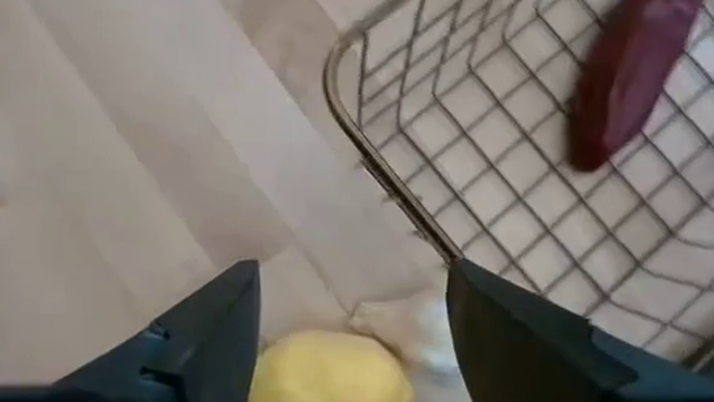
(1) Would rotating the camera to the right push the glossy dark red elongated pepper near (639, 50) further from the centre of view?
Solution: no
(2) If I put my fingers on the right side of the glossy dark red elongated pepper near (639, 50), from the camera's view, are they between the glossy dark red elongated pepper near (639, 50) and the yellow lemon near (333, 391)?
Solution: no
